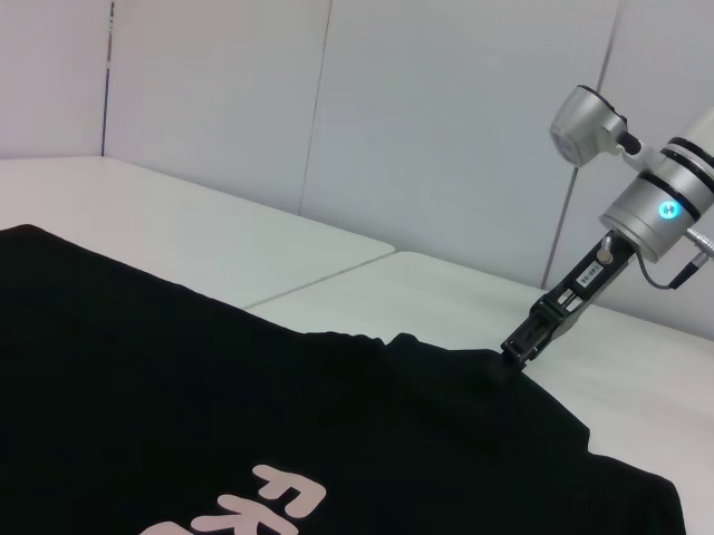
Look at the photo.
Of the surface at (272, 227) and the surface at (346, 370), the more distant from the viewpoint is the surface at (272, 227).
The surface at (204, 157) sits 98 centimeters from the camera.
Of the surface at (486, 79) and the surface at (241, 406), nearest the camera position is the surface at (241, 406).
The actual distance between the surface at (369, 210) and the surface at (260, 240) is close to 17 centimeters.
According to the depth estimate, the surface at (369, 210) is 90 centimeters from the camera.
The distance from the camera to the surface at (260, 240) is 80 centimeters.
